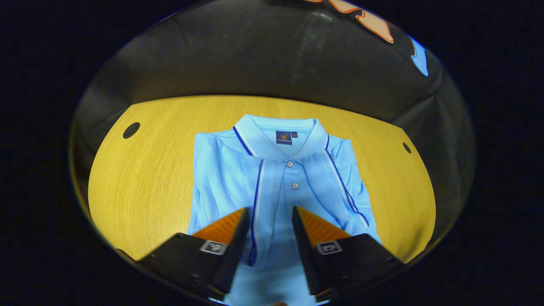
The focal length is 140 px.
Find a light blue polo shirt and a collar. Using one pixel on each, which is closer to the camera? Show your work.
Light blue polo shirt: pixel (273, 166), depth ≈ 16.5 cm
Collar: pixel (259, 147), depth ≈ 18.6 cm
Comparison: 16.5 < 18.6
Answer: light blue polo shirt
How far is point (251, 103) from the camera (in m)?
0.264
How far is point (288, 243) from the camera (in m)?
0.118
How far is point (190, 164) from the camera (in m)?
0.158
